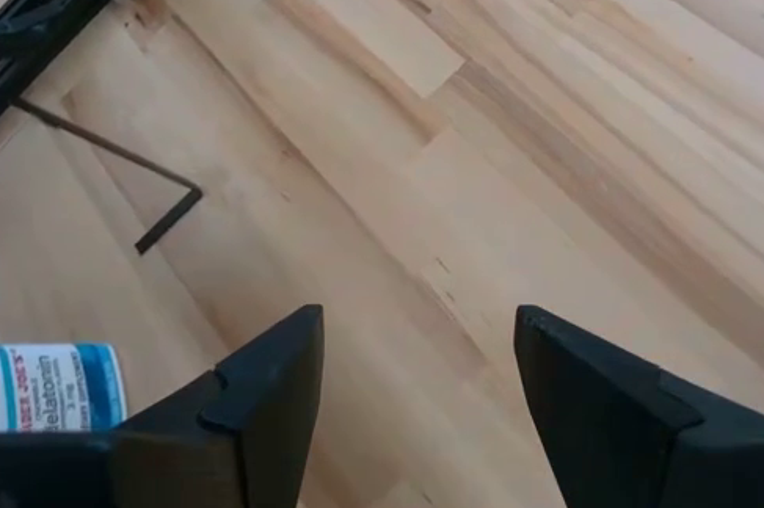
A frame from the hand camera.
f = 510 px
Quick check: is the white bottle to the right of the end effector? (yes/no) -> no
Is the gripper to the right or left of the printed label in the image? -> right
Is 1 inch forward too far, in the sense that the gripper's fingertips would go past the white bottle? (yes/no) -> no
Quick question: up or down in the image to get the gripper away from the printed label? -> up
